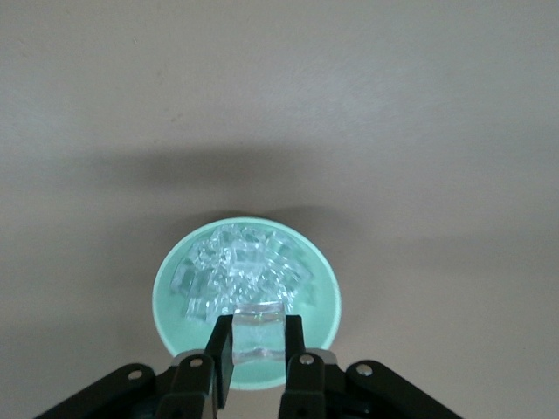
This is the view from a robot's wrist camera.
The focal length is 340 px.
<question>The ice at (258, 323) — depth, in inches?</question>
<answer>5.8 in</answer>
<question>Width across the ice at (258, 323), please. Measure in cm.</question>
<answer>2.2 cm</answer>
